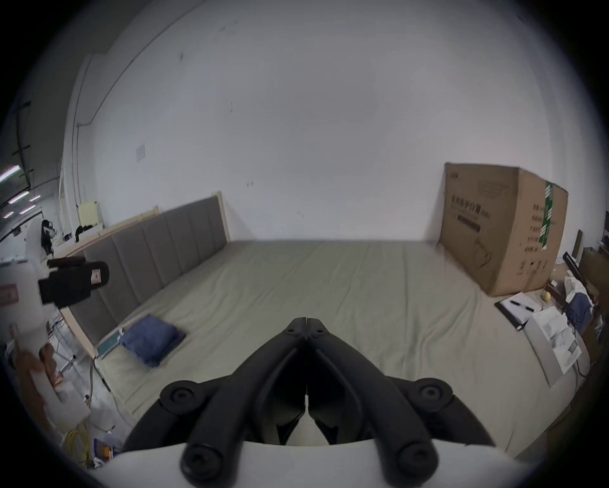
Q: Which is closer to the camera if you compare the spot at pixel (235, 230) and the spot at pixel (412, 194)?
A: the spot at pixel (412, 194)
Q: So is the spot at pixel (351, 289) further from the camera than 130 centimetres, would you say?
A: no
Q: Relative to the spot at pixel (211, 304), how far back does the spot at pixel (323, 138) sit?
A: 31.7 centimetres
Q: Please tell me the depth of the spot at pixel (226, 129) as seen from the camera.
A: 101.1 centimetres
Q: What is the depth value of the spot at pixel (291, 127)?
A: 93.8 centimetres
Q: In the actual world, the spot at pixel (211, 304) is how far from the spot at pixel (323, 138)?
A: 101.5 centimetres
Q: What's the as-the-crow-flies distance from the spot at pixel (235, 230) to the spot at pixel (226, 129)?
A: 74.1 centimetres
